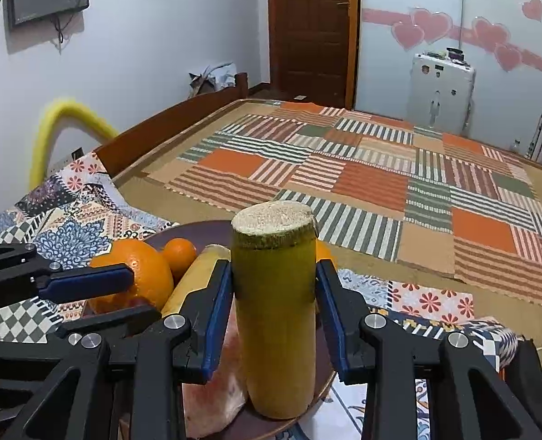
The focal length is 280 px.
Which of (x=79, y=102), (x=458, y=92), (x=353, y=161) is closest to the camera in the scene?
(x=353, y=161)

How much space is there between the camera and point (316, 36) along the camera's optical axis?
6.999 ft

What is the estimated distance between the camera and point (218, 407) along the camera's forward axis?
0.121 metres

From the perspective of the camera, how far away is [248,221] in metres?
0.112

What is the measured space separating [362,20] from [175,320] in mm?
2029

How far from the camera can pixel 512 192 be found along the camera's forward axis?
2.089ft

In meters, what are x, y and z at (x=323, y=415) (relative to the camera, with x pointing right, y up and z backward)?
(0.033, -0.125, -0.145)

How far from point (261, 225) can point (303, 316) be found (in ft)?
0.138

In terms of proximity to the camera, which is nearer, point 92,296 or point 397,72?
point 92,296

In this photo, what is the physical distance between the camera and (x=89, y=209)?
1.062ft

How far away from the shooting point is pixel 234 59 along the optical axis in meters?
2.109

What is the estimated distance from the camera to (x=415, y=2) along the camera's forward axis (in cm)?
120.7

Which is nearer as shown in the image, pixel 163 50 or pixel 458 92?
pixel 458 92

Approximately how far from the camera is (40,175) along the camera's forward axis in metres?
0.942

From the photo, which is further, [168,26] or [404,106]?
[404,106]

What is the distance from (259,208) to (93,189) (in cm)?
60.4

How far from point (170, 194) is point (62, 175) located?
301 millimetres

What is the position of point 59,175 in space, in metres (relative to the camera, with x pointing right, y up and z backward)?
(-0.537, 0.102, -0.559)

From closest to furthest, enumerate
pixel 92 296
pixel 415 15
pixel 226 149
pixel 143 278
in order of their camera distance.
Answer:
pixel 92 296 < pixel 143 278 < pixel 226 149 < pixel 415 15

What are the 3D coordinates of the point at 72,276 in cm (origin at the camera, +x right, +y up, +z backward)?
(-10.6, -3.2, -12.1)

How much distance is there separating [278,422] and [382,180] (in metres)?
0.668

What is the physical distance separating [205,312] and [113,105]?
1544mm

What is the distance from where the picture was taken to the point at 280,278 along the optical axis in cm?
10.4
